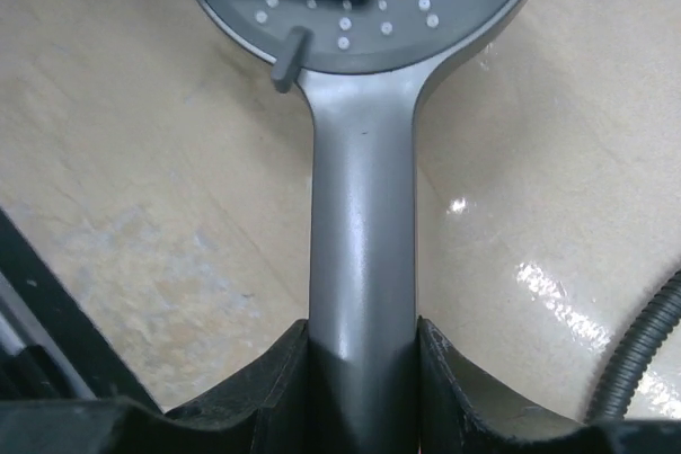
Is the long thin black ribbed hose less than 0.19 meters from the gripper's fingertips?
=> Yes
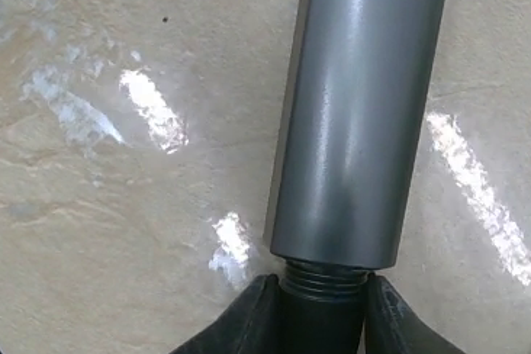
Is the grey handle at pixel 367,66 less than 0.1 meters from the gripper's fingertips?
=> Yes
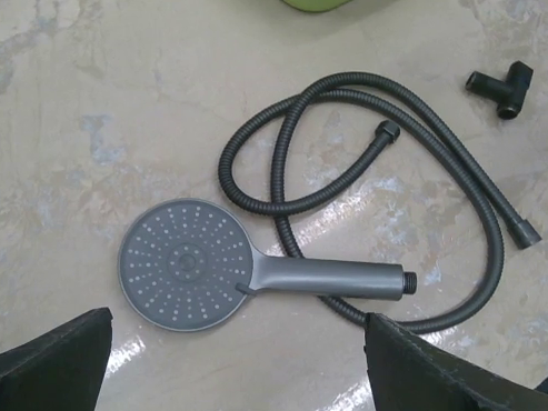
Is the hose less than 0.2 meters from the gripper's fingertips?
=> No
